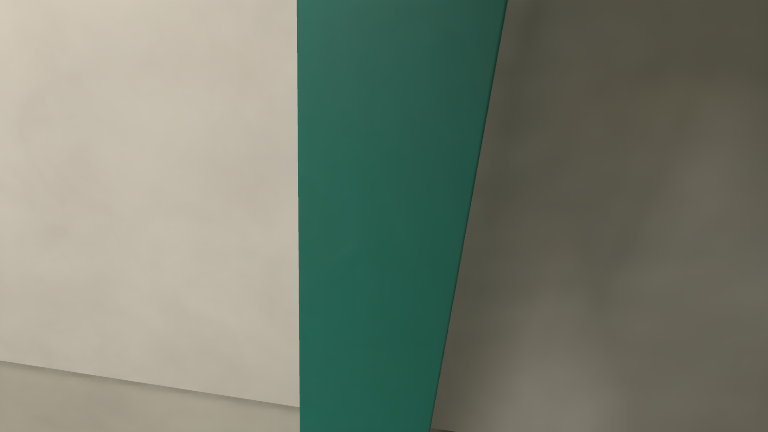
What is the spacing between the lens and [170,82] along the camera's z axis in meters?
0.50

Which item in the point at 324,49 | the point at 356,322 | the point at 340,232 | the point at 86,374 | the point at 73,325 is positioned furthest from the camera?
the point at 86,374

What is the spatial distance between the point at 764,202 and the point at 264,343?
0.69 m

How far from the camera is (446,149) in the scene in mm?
220

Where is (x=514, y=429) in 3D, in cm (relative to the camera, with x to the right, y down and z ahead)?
(21.0, 34.3, 66.2)

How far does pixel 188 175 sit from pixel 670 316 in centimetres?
66.7

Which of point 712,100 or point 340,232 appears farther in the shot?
point 712,100

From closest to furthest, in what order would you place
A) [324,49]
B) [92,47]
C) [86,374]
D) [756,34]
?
[324,49], [756,34], [92,47], [86,374]

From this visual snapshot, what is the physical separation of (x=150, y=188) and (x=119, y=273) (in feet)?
0.54

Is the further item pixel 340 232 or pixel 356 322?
pixel 356 322

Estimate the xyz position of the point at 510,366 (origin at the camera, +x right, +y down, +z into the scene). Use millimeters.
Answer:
(188, 224, 612)

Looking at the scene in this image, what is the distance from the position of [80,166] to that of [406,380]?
0.54m

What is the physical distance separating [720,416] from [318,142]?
0.73m

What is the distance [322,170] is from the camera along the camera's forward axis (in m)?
0.23

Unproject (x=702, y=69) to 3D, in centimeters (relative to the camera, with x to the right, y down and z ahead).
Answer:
(33.1, -15.2, 42.8)

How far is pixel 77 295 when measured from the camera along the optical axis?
65.4cm

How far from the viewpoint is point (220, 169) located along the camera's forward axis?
0.54 m

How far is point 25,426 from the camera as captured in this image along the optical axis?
0.86 m

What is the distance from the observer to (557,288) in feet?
1.81

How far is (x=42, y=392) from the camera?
0.81 metres

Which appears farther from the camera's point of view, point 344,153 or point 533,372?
point 533,372

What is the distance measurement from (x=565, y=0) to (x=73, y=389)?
1027 millimetres

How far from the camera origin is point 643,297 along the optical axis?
541mm
